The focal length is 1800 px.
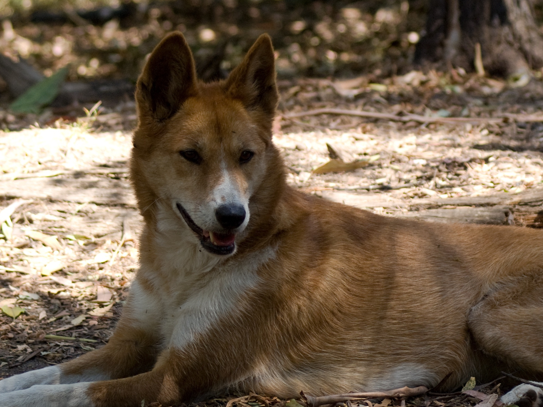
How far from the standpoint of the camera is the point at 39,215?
11517 mm

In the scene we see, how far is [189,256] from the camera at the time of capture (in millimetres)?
8043

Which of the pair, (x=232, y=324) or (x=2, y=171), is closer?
(x=232, y=324)

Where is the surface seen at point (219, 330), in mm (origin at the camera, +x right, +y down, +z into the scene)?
(-227, 558, 7893)

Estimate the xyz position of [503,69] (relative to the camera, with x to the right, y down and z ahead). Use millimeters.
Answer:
(2167, -1251, 16775)

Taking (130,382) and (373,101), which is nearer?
(130,382)

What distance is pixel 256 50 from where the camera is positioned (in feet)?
27.0

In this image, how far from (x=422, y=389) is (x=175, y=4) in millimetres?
17895

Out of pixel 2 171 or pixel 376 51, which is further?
pixel 376 51

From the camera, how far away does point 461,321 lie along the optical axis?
8412 millimetres

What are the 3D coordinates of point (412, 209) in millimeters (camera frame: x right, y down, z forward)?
(853, 37, 10866)

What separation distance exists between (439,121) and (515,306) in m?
6.08

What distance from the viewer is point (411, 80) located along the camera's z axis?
16.9 meters

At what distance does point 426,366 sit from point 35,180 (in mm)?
4330

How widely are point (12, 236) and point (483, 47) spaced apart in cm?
689

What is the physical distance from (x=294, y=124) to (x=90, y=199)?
10.7ft

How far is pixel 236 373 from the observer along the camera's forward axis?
26.3ft

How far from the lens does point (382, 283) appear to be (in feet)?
27.6

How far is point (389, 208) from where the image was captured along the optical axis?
1093 cm

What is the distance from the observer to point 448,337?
835 centimetres

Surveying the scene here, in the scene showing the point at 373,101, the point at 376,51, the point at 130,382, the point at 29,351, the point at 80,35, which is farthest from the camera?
the point at 80,35

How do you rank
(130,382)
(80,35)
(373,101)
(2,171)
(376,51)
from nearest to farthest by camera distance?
(130,382) → (2,171) → (373,101) → (376,51) → (80,35)

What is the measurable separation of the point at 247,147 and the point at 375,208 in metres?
3.09
